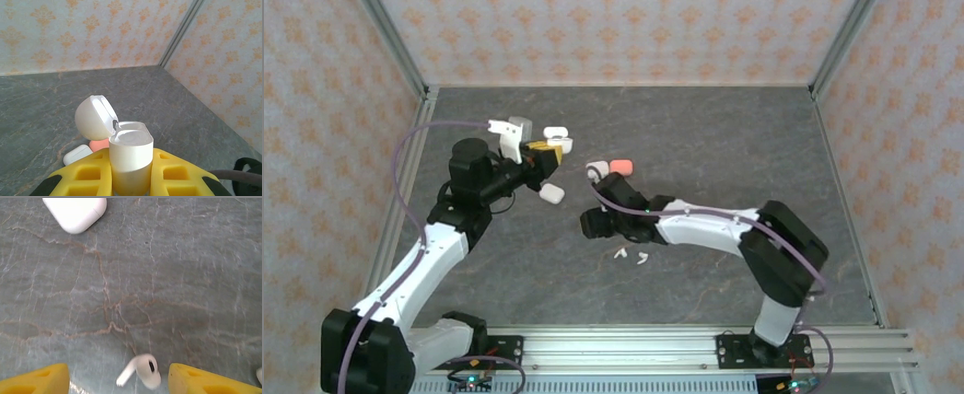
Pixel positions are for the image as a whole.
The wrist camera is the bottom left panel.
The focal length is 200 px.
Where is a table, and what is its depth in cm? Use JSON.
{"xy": [182, 254], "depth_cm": 14.6}
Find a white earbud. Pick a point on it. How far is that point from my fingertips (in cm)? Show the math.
Where the fingertips would meet: pixel (119, 372), depth ≈ 9.3 cm
White earbud: pixel (140, 370), depth ≈ 13.3 cm
Ahead = object depth - fingertip depth = 13.3 - 9.3 = 4.0 cm
Right of the fingertips ≈ 1.5 cm
Down from the fingertips ≈ 1.4 cm
Total distance = √(ahead² + right² + down²) = √(4.0² + 1.5² + 1.4²) = 4.5 cm
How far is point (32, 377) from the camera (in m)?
0.074
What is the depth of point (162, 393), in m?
0.136
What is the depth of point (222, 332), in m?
0.130
